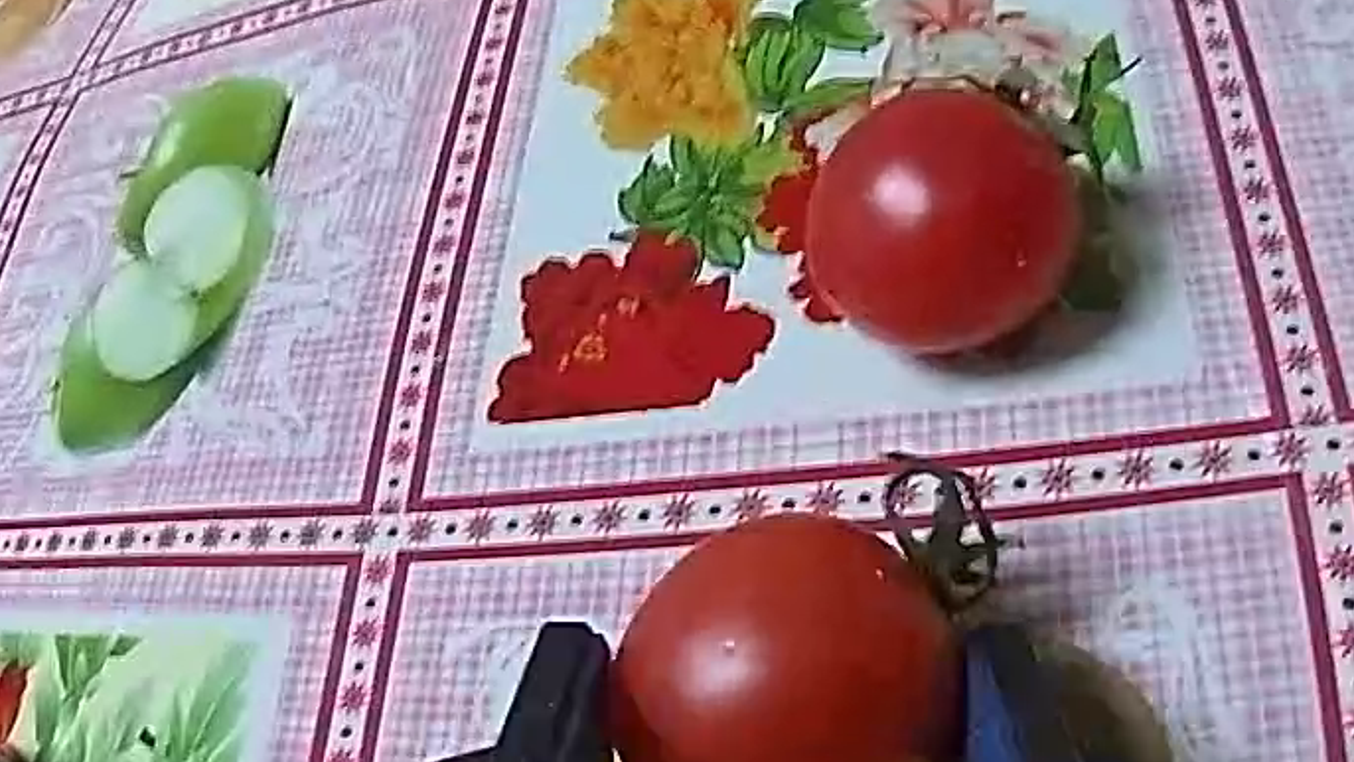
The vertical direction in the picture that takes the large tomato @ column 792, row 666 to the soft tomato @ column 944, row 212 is up.
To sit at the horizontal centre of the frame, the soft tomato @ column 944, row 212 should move left.
